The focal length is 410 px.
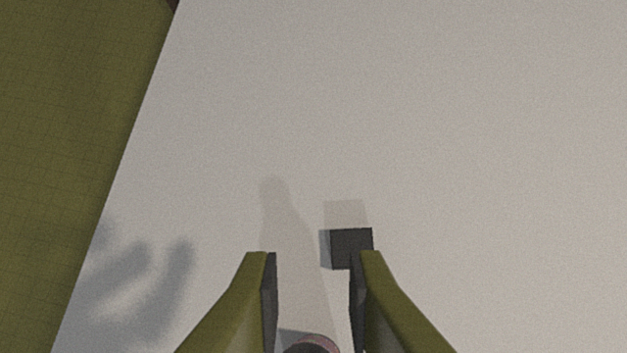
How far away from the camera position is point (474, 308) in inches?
16.26

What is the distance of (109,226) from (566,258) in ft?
1.618

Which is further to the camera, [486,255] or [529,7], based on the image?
[529,7]

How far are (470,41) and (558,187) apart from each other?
19.8 centimetres

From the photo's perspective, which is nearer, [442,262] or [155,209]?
[442,262]

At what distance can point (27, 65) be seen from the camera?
5.119 feet

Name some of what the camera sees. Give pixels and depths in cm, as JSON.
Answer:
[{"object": "block", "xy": [348, 243], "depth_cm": 40.9}]

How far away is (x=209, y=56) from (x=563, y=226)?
0.452 metres

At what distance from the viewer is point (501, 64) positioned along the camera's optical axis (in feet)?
1.597

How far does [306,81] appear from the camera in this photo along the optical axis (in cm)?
50.1

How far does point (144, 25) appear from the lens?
1.569 metres

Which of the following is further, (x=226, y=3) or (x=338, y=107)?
(x=226, y=3)

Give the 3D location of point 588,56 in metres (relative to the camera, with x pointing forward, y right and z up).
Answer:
(0.481, 0.321, 0.140)

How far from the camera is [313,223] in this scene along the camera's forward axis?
45.1 cm

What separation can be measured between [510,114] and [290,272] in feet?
0.998

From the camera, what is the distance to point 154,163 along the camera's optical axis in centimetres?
48.7

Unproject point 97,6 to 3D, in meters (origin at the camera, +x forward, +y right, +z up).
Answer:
(1.614, -0.846, 0.666)

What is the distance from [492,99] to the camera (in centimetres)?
47.5
